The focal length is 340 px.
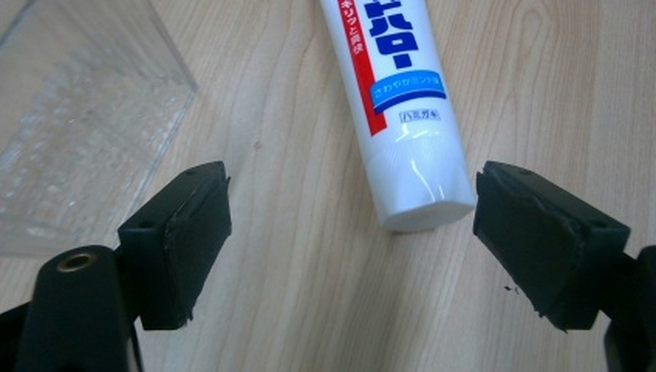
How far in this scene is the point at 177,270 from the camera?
0.231 ft

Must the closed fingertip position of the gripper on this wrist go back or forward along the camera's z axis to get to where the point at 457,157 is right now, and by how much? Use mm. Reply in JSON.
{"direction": "forward", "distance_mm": 19}

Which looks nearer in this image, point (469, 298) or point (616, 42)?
point (469, 298)

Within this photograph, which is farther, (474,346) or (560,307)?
(474,346)

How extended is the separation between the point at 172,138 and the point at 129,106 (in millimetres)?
28

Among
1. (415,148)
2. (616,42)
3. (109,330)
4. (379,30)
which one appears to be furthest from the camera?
(616,42)

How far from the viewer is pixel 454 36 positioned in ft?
0.594

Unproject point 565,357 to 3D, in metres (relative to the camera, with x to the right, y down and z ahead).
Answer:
(0.096, 0.069, 0.135)

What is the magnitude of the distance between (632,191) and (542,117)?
0.052 m

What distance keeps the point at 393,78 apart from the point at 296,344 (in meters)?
0.118

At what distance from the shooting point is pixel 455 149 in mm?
132

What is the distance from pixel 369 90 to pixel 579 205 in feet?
0.297

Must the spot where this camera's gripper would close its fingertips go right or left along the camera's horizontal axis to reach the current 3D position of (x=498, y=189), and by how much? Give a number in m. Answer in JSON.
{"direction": "right", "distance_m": 0.036}

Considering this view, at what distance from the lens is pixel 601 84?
17.1 centimetres

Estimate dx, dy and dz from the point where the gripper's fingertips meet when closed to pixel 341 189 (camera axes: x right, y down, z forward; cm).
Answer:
(-0.4, 0.0, 4.6)

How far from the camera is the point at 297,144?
165 millimetres

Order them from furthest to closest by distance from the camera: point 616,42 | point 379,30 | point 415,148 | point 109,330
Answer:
point 616,42 → point 379,30 → point 415,148 → point 109,330

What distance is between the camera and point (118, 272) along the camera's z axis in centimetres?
6.6

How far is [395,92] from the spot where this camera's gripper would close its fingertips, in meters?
0.051

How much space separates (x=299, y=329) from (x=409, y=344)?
1.81 inches

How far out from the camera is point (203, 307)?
0.145 metres

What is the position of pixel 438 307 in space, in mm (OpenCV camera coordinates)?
(47, 51, 142)

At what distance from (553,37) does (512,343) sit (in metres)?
0.157

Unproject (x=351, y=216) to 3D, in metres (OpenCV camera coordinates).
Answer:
(0.011, 0.014, 0.154)

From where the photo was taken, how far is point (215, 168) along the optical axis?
0.095 meters

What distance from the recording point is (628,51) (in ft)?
0.575

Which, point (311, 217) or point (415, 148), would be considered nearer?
point (415, 148)
